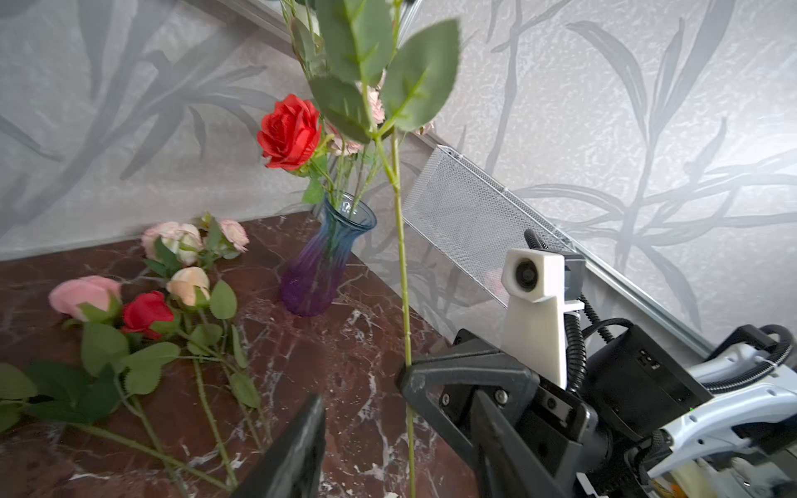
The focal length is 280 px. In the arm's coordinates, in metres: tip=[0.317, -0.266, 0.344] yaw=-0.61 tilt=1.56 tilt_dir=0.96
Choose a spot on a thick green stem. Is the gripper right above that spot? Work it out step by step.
Thick green stem: at (197, 370)
Where the gripper would land: below the picture
Error right in the picture ~ -0.116 m
Error up in the picture ~ 0.202 m
Picture right, in the arm's axes = (cos(yaw), sin(yaw)) = (cos(-0.61), sin(-0.61)) = (0.820, -0.573)
Picture up, in the arm's axes = (-sin(yaw), cos(yaw)) = (0.573, 0.820)
Move = error right * picture right + error up * picture up = -0.116 * (0.820, -0.573) + 0.202 * (0.573, 0.820) = (0.021, 0.232) m
New position = tip + move = (0.317, -0.266) + (0.021, 0.232) = (0.338, -0.034) m
Length of the move = sqrt(0.021**2 + 0.232**2) = 0.233 m
Lined up (within 0.02 m)? 0.233 >= 0.02, so no
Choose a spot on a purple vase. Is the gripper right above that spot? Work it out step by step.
Purple vase: at (311, 277)
Where the gripper would land: below the picture
Error right in the picture ~ -0.035 m
Error up in the picture ~ 0.377 m
Picture right, in the arm's axes = (cos(yaw), sin(yaw)) = (cos(-0.61), sin(-0.61)) = (0.820, -0.573)
Picture up, in the arm's axes = (-sin(yaw), cos(yaw)) = (0.573, 0.820)
Move = error right * picture right + error up * picture up = -0.035 * (0.820, -0.573) + 0.377 * (0.573, 0.820) = (0.187, 0.329) m
New position = tip + move = (0.317, -0.266) + (0.187, 0.329) = (0.504, 0.063) m
Length of the move = sqrt(0.187**2 + 0.329**2) = 0.378 m
Lined up (within 0.02 m)? 0.378 >= 0.02, so no
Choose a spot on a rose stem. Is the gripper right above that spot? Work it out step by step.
Rose stem: at (134, 398)
Where the gripper would land: below the picture
Error right in the picture ~ -0.155 m
Error up in the picture ~ 0.154 m
Picture right, in the arm's axes = (cos(yaw), sin(yaw)) = (cos(-0.61), sin(-0.61)) = (0.820, -0.573)
Picture up, in the arm's axes = (-sin(yaw), cos(yaw)) = (0.573, 0.820)
Move = error right * picture right + error up * picture up = -0.155 * (0.820, -0.573) + 0.154 * (0.573, 0.820) = (-0.039, 0.215) m
New position = tip + move = (0.317, -0.266) + (-0.039, 0.215) = (0.278, -0.051) m
Length of the move = sqrt((-0.039)**2 + 0.215**2) = 0.219 m
Lined up (within 0.02 m)? 0.219 >= 0.02, so no
